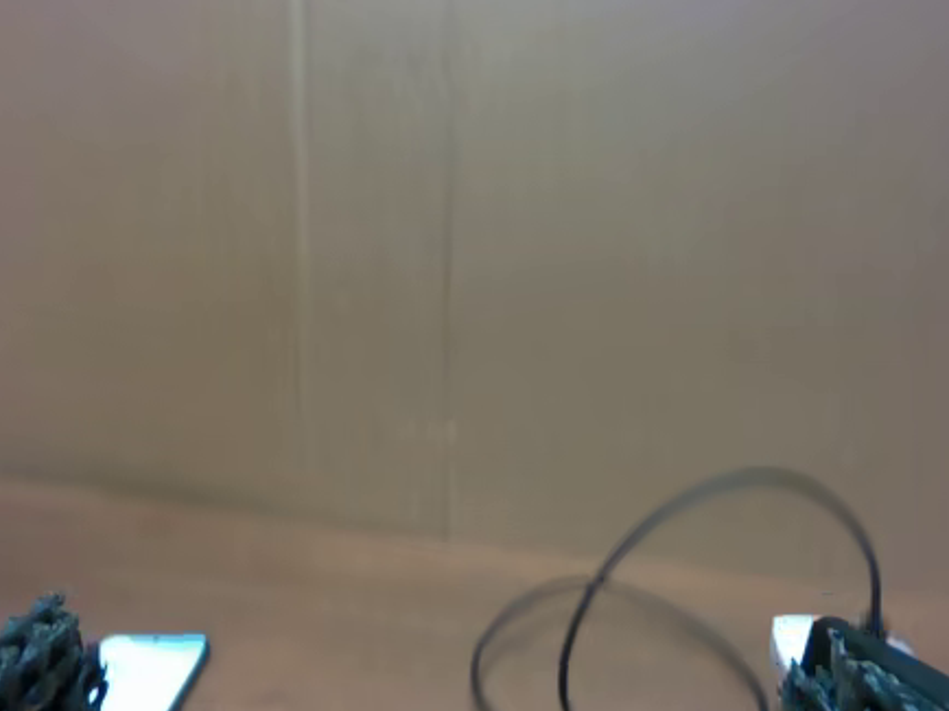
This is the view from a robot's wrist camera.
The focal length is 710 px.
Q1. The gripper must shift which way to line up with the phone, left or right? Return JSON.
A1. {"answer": "left"}

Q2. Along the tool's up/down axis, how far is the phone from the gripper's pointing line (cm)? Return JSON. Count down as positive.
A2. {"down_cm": 28.3}

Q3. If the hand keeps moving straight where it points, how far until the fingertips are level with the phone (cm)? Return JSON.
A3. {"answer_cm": 27.2}

